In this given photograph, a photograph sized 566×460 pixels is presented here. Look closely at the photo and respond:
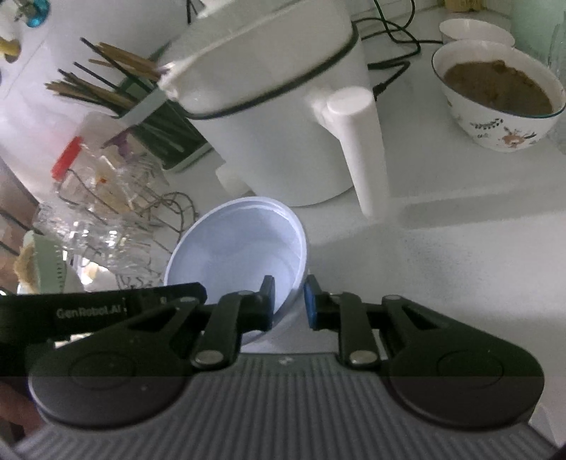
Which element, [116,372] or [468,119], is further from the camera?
[468,119]

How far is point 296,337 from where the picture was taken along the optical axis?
0.629 feet

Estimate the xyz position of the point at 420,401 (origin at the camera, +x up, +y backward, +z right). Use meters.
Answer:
(-0.038, -0.037, 0.028)

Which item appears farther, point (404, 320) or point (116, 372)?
point (404, 320)

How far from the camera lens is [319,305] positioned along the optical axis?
91 mm

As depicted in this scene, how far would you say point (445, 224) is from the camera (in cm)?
18.7

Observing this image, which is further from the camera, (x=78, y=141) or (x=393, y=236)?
(x=78, y=141)

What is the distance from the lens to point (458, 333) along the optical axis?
56 millimetres

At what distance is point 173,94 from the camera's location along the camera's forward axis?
0.517 ft

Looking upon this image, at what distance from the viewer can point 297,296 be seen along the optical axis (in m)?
0.123

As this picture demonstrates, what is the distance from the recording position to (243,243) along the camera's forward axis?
0.189 m

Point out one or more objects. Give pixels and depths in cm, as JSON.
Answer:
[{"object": "pale bowl", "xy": [241, 244], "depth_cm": 18.9}]

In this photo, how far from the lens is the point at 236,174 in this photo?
10.10 inches

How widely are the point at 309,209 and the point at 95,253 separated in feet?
0.735

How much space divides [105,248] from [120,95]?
21.9 cm

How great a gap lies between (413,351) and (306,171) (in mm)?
172

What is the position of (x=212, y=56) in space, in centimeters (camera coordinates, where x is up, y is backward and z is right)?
(8.9, -12.2, -4.0)

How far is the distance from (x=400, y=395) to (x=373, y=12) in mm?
593
